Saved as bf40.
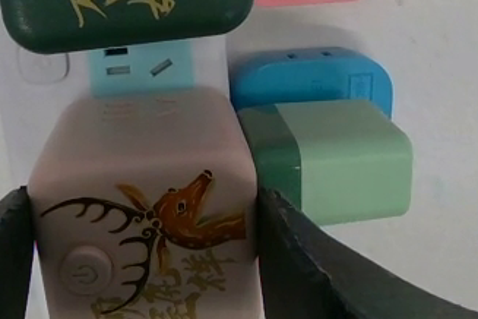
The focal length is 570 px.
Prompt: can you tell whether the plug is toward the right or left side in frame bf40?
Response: left

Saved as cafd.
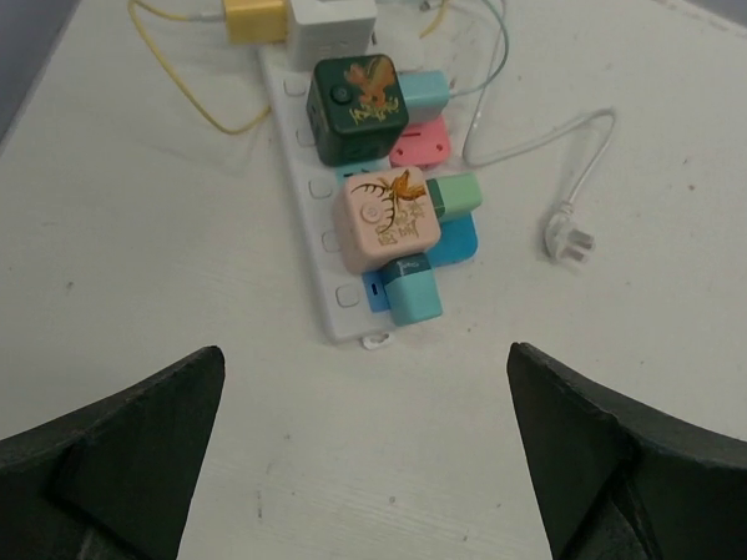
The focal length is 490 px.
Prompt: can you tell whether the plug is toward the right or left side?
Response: right

